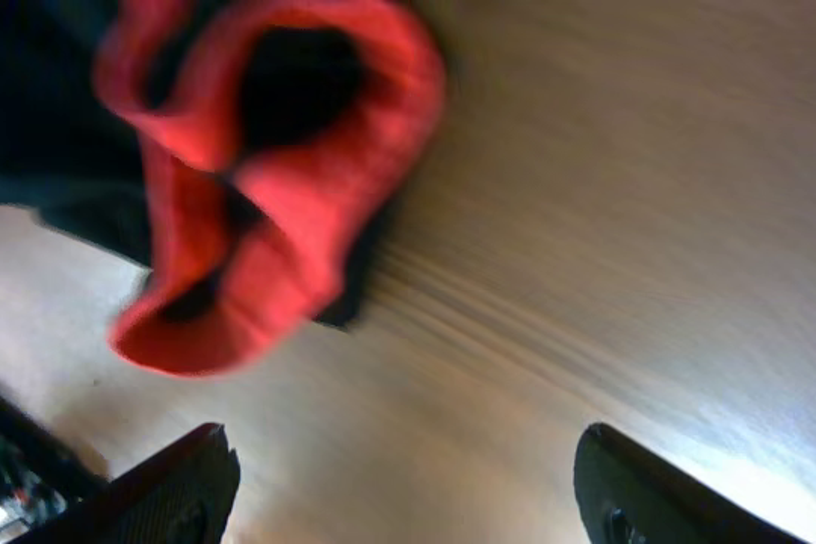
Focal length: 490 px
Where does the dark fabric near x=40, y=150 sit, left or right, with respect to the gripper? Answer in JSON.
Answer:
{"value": "left"}
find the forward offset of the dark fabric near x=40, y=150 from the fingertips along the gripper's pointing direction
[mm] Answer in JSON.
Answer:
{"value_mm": 190}
